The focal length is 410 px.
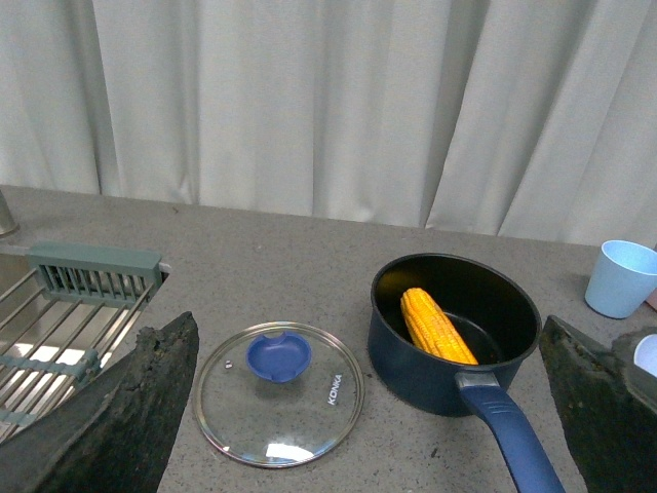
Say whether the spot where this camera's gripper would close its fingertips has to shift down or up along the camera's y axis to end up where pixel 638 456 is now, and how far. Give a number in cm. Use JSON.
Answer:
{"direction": "down", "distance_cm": 1.7}

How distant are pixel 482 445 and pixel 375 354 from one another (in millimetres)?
131

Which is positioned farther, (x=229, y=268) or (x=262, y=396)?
(x=229, y=268)

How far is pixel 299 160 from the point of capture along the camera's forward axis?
663 millimetres

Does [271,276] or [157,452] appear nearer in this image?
[157,452]

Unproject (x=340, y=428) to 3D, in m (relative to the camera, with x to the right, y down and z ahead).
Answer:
(0.012, 0.165, 0.384)

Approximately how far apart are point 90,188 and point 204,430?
570 millimetres

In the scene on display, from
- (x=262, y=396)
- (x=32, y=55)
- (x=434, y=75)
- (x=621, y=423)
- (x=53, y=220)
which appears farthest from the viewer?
(x=53, y=220)

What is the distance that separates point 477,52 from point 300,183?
1.058ft

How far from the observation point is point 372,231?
0.694m

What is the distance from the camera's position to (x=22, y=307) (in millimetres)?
579

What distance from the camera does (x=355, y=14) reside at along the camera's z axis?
1.788 feet

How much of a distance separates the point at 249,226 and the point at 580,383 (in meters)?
0.631

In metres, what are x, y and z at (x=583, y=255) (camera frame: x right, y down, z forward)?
(0.424, 0.003, 0.674)

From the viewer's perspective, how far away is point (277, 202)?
0.713m

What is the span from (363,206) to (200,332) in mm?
355

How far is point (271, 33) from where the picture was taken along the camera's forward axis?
560mm

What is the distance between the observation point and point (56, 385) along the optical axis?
49.6 cm

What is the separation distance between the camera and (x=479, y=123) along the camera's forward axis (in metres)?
0.590

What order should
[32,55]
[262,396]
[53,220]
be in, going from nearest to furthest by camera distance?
[262,396] → [32,55] → [53,220]

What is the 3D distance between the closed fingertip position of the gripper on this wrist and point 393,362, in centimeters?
31.1

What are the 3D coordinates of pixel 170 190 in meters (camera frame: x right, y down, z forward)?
(-0.279, -0.111, 0.725)

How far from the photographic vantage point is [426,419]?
399 mm

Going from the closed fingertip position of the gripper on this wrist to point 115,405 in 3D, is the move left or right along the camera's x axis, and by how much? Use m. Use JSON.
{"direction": "left", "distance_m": 0.045}

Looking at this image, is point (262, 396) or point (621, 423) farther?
point (262, 396)

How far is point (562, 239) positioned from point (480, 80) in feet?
1.072

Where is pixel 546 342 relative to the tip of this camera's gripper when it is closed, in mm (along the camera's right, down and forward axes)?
(41, 3, -6)
